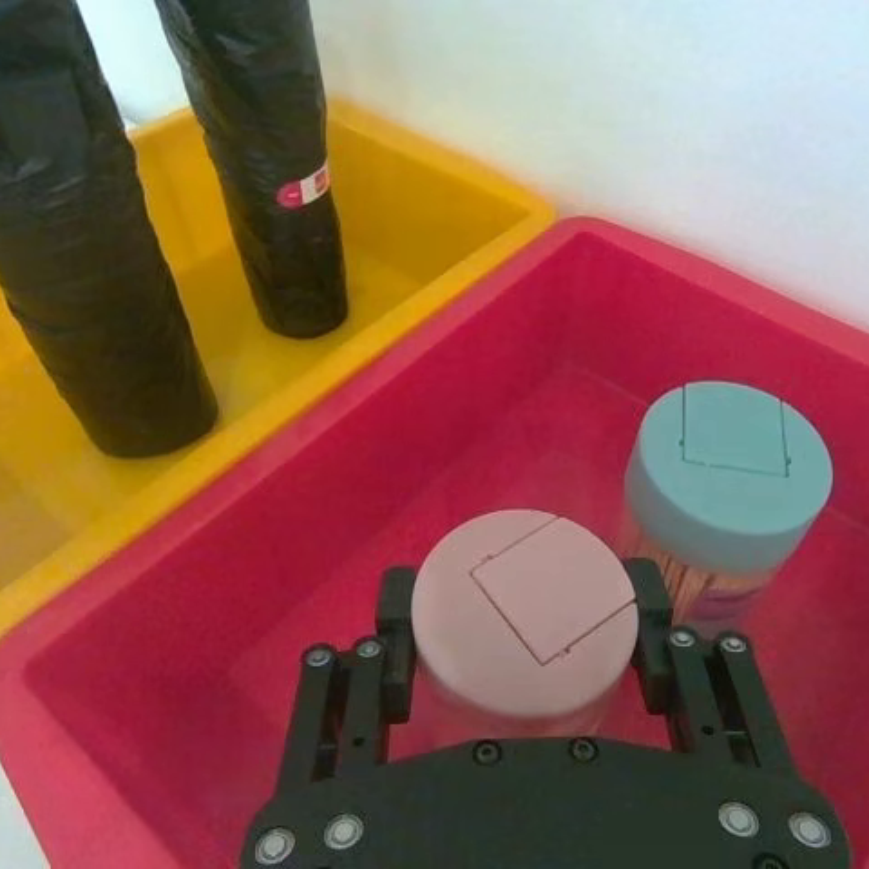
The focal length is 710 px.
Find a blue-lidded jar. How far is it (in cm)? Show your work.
Pixel: (730, 471)
Edge pixels: (634, 449), (792, 551)
Size in the image = √((792 - 634)² + (551 - 449)²) = 188 px
Real size ≈ 4.6 cm
Depth = focal length · real size / size in the image = 710 · 4.6 / 188 = 17.4 cm
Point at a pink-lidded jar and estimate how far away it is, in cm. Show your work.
Pixel: (525, 620)
Edge pixels: (415, 633), (635, 614)
Size in the image = √((635 - 415)² + (633 - 614)²) = 221 px
Real size ≈ 4.7 cm
Depth = focal length · real size / size in the image = 710 · 4.7 / 221 = 15.1 cm
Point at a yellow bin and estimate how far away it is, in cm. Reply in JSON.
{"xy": [19, 506], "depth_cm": 26.0}
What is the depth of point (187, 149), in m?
0.320
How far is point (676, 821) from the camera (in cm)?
9.3
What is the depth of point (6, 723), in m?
0.147
